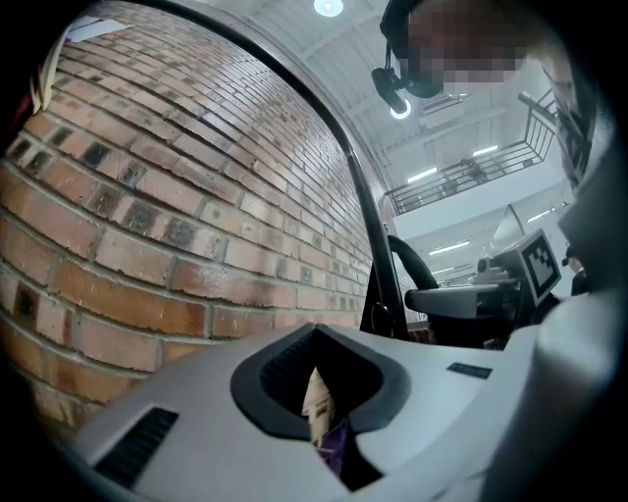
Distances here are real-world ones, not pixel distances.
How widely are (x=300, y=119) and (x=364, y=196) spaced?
2.794 feet

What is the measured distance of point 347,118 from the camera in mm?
3123

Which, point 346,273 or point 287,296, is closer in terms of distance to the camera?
point 287,296

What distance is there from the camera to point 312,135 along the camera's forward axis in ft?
2.455

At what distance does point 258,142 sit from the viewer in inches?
14.77

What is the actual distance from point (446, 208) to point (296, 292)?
404.7 cm

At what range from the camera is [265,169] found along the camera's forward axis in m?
0.373

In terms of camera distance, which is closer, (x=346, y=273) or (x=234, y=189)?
(x=234, y=189)

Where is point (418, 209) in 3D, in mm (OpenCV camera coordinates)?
(2516, -1005, 3126)

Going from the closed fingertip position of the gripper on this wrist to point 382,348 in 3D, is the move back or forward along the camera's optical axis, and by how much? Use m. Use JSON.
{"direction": "back", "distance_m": 0.043}

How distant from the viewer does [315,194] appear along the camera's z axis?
0.556 m

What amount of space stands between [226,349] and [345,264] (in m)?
0.557

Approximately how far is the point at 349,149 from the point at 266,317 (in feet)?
1.233

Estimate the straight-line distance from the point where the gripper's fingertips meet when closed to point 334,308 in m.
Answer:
0.366

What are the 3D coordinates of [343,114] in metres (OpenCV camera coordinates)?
(0.743, -3.536, 3.005)

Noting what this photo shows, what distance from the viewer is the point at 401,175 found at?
4.639 m

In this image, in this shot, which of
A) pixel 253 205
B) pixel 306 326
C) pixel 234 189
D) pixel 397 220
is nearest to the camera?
pixel 306 326

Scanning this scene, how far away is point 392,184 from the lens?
4870 mm

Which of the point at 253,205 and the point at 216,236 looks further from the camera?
the point at 253,205

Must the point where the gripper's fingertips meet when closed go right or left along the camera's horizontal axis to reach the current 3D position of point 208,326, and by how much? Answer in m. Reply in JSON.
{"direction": "left", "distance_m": 0.170}

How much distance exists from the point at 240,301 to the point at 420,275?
276 mm

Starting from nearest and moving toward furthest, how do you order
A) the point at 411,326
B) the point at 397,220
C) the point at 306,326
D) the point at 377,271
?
the point at 306,326, the point at 377,271, the point at 411,326, the point at 397,220

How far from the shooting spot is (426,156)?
12.749 ft

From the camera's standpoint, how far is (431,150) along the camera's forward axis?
144.65 inches

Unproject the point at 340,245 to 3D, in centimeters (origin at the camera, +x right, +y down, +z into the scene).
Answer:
(10.1, -2.0, 59.6)

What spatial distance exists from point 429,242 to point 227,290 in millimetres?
4481

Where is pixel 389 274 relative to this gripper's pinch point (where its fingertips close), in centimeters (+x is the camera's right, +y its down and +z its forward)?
(7.6, -2.7, 4.7)
